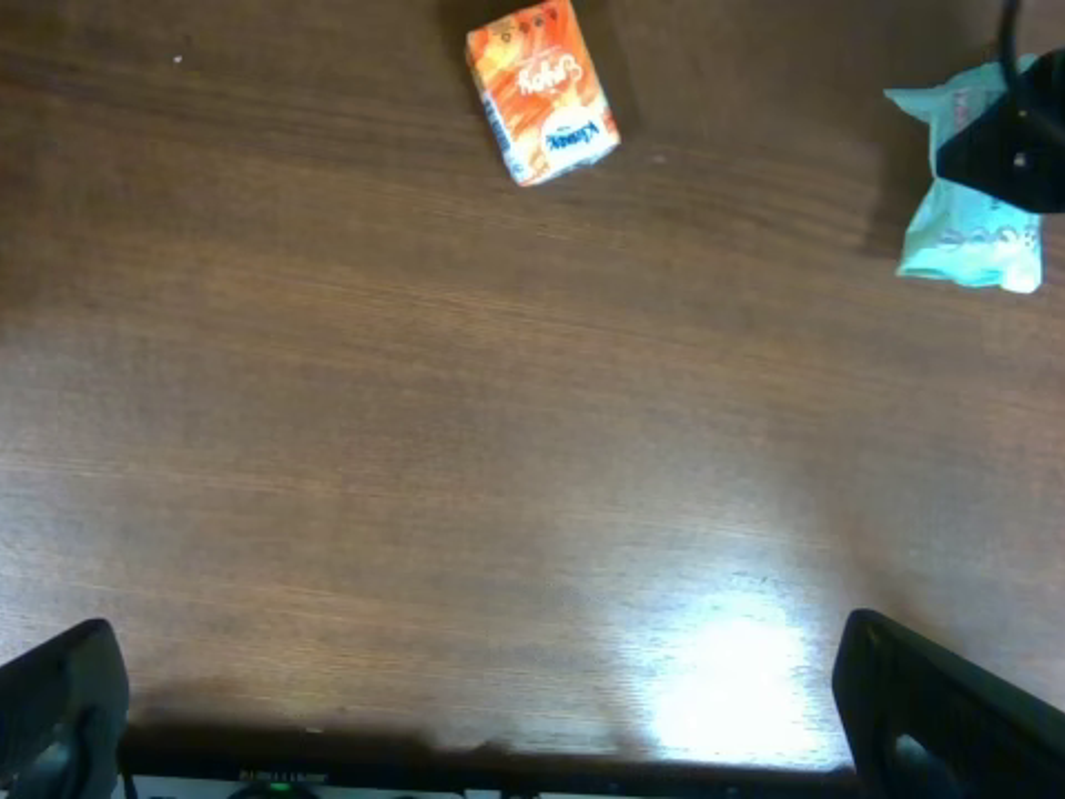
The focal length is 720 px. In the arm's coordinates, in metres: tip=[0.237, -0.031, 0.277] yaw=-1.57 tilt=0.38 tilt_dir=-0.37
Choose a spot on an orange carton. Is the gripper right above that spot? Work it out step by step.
Orange carton: at (531, 63)
Going straight down, the gripper lands at: (402, 409)
Offset right in the picture ≈ 0.058 m
Offset up in the picture ≈ 0.168 m
Picture right, in the arm's axes = (cos(yaw), sin(yaw)) = (cos(-1.57), sin(-1.57)) = (0.001, -1.000)
Picture up, in the arm's axes = (-sin(yaw), cos(yaw)) = (1.000, 0.001)
Move = offset right × picture right + offset up × picture up = 0.058 × (0.001, -1.000) + 0.168 × (1.000, 0.001) = (0.168, -0.058) m
Target = tip + move = (0.237, -0.031) + (0.168, -0.058) = (0.405, -0.089) m
Distance to move = √(0.168² + (-0.058)²) = 0.178 m
Lined up (within 0.02 m)? 0.178 ≥ 0.02, so no
